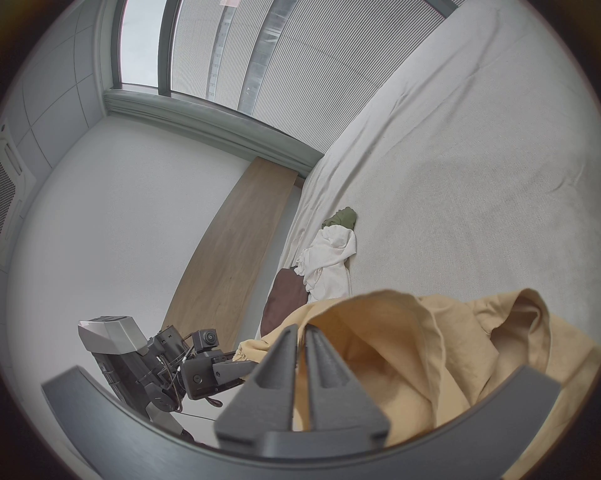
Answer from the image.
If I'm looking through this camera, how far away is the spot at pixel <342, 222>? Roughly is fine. 0.41 m
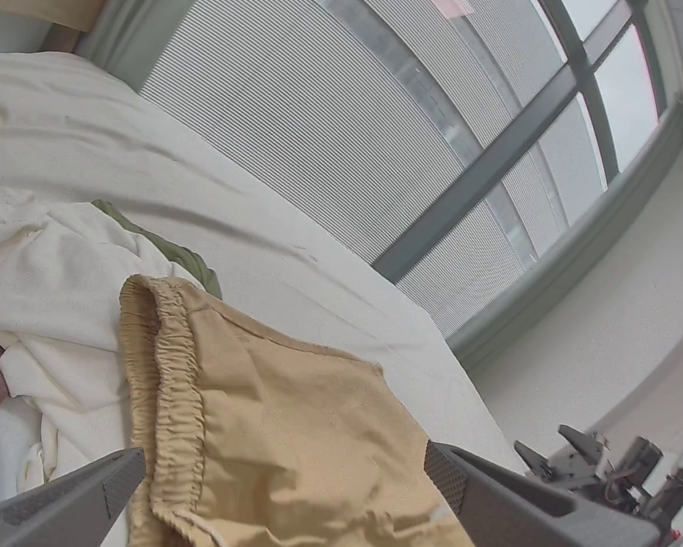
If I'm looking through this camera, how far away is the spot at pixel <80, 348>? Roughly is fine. 0.12 m
